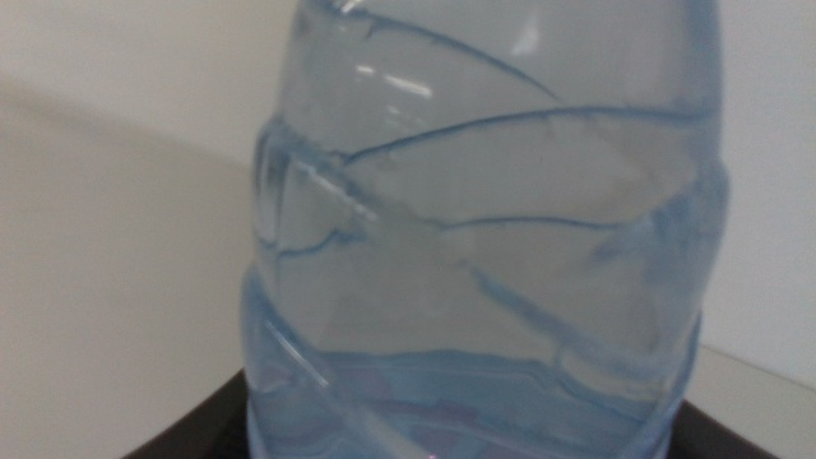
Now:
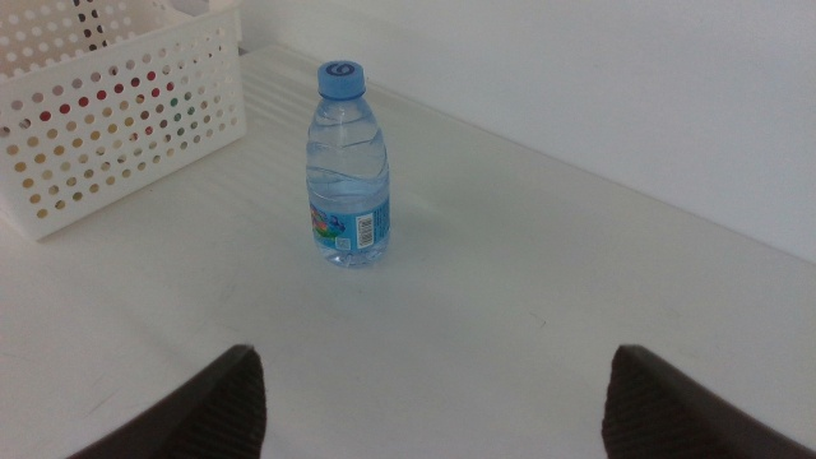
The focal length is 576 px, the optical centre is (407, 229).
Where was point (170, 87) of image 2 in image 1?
out of view
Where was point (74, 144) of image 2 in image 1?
out of view
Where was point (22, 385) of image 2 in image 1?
out of view
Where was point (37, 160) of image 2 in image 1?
out of view
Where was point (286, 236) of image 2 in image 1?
out of view
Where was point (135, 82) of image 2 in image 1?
out of view
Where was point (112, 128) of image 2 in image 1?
out of view
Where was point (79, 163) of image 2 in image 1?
out of view
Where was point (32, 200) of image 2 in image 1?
out of view
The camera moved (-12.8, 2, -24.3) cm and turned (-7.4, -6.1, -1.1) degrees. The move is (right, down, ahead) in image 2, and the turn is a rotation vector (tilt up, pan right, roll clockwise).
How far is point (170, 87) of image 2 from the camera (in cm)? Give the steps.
In image 1: out of view, so can't triangulate
Estimated depth ≈ 53.3 cm
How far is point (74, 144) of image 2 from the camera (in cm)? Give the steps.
In image 1: out of view, so can't triangulate
Estimated depth ≈ 48.4 cm
